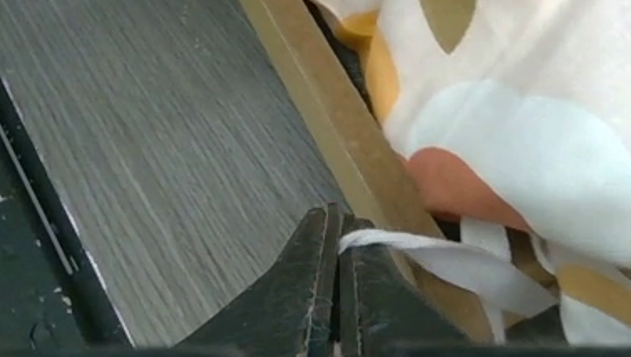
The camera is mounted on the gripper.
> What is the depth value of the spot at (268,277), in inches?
4.2 inches
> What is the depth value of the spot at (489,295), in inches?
5.9 inches
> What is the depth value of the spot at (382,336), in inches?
3.3 inches
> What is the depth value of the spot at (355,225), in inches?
5.3 inches
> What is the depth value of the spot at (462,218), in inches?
5.7 inches
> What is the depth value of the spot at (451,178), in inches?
5.4 inches
